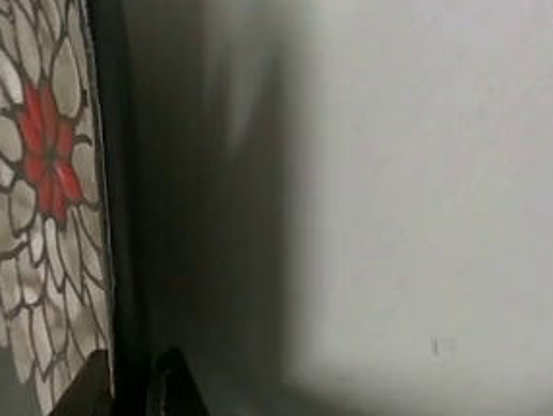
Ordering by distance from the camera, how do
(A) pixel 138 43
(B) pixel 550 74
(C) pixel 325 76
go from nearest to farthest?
(B) pixel 550 74 → (C) pixel 325 76 → (A) pixel 138 43

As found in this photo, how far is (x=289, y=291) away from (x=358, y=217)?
0.023 meters

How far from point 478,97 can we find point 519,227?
17 mm

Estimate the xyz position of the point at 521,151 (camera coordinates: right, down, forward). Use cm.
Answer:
(3.0, -0.7, 10.0)

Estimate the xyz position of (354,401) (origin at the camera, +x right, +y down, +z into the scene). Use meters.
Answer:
(0.013, 0.033, 0.132)

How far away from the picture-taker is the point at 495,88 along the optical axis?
10.0 cm

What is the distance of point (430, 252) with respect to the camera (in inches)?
4.47

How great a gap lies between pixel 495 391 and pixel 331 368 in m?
0.031

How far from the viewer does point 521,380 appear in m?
0.108

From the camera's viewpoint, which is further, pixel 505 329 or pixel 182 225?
pixel 182 225

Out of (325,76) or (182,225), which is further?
(182,225)

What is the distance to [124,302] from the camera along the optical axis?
12.5cm

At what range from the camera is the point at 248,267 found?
0.142 m

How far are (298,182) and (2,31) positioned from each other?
0.222 feet

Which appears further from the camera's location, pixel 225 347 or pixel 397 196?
pixel 225 347

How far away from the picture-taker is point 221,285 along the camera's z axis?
0.149 meters

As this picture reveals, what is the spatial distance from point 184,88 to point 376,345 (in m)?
0.057

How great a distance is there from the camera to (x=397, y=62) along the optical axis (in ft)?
0.358

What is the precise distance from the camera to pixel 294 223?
131 millimetres

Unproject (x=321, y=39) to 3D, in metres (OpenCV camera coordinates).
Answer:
(0.006, -0.025, 0.117)

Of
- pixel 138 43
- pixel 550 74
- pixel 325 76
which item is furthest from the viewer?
pixel 138 43

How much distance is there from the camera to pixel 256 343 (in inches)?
5.74
